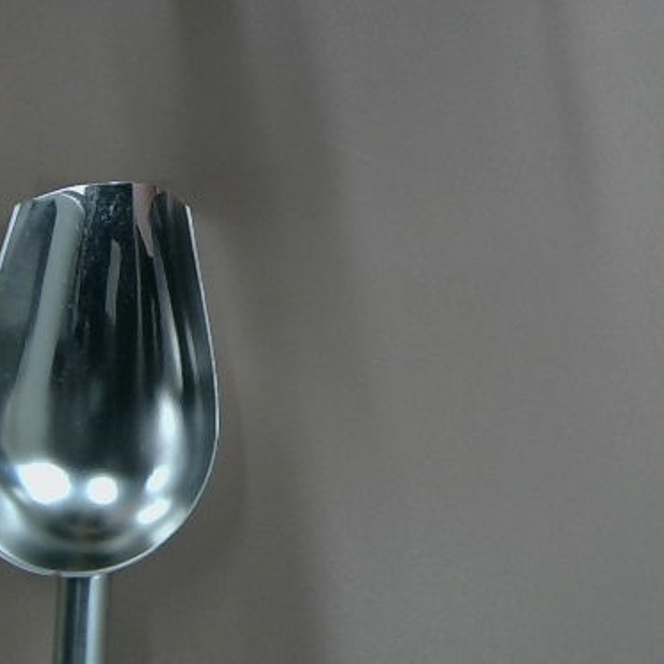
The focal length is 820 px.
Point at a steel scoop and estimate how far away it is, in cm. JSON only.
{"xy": [86, 419], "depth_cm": 30.5}
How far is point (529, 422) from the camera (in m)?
0.326
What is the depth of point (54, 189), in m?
0.339
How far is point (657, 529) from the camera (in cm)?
32.2
